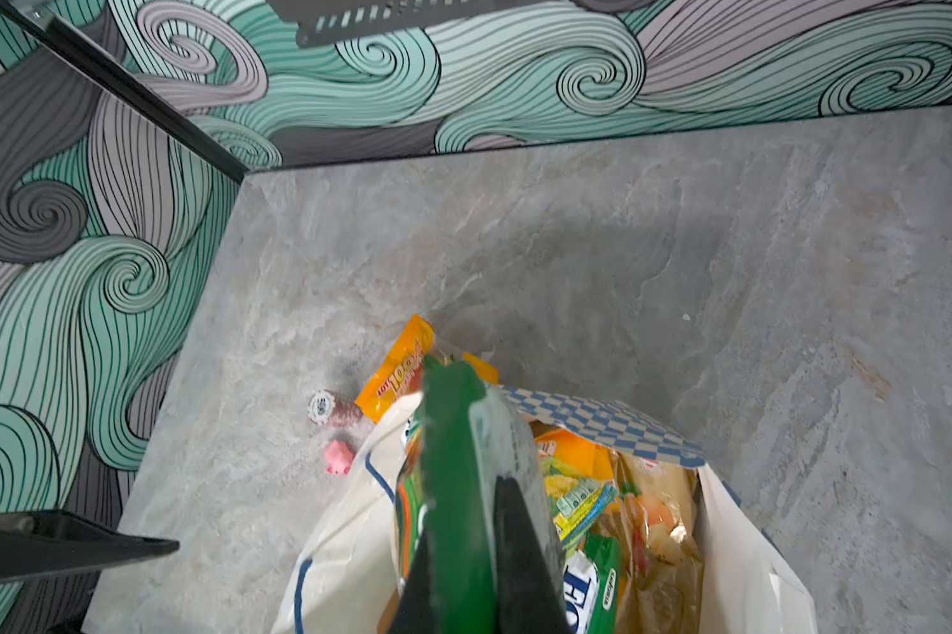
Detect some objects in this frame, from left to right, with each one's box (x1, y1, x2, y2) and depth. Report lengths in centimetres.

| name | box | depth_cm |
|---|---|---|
| pink candy | [324, 439, 354, 475] | 55.1 |
| orange snack packet | [356, 315, 499, 423] | 52.0 |
| orange snack packet | [536, 428, 615, 481] | 39.0 |
| yellow green snack packet | [540, 457, 617, 554] | 32.5 |

